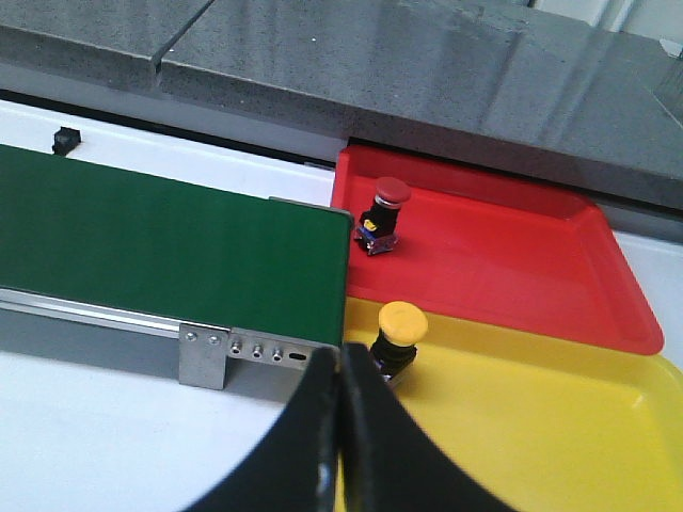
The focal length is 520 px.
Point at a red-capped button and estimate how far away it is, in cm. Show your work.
Position in the image: (392, 189)
Edge pixels: (377, 190), (410, 190)
Span in the image = 410 − 377 = 33 px
Actual span ≈ 3.3 cm
Distance from the camera = focal length × actual span ÷ span in the image = 520 × 3.3 ÷ 33 = 52.0 cm
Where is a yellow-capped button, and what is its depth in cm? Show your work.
Position in the image: (403, 325)
Edge pixels: (379, 323), (427, 323)
Span in the image = 427 − 379 = 48 px
Actual span ≈ 3.6 cm
Distance from the camera = focal length × actual span ÷ span in the image = 520 × 3.6 ÷ 48 = 39.0 cm
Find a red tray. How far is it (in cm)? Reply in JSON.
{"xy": [494, 250], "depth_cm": 58.8}
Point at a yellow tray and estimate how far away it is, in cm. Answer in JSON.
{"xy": [562, 426], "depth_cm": 43.0}
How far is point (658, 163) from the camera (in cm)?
62.5
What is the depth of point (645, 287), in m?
0.60
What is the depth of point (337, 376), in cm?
9.7
